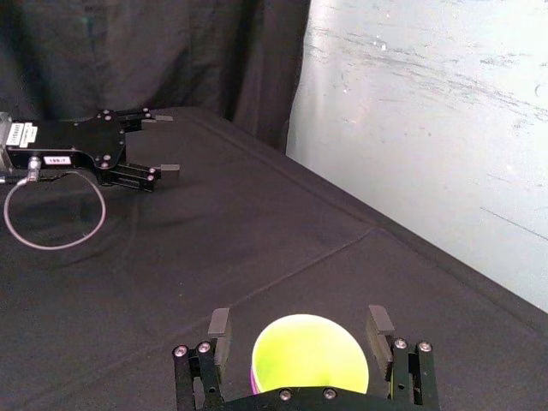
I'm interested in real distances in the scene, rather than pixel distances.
<question>Tell me the distance between the point at (443, 45) and the point at (417, 148).</question>
<answer>195 mm</answer>
<question>Tell me the distance between the point at (50, 357) and the point at (128, 193).</question>
<answer>256 mm</answer>
<question>Tell me the distance between the point at (207, 225) and the point at (475, 204).</question>
<answer>506 mm</answer>
<question>How far off is the point at (128, 193) from whoever took this picture?</question>
<answer>477 mm</answer>
<question>Estimate the camera's range to the point at (475, 204).</question>
<answer>633 mm</answer>
<question>For this image, determine the depth of the point at (443, 45).</question>
<answer>607 mm</answer>
<question>Checking: how far is the point at (247, 222) from my camera right now?</question>
<answer>444 mm</answer>
<question>Relative to the point at (50, 357), how far back does the point at (417, 148) sit?</question>
<answer>435 mm</answer>
